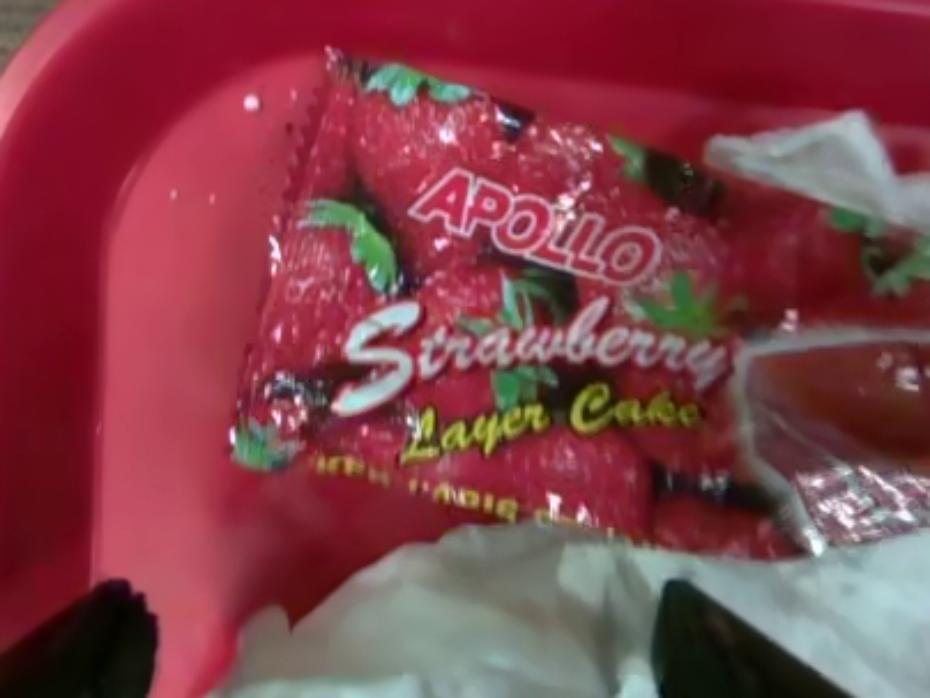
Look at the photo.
Measured at the fingertips, my distance to the white napkin located at x=466, y=662 is 13 mm.
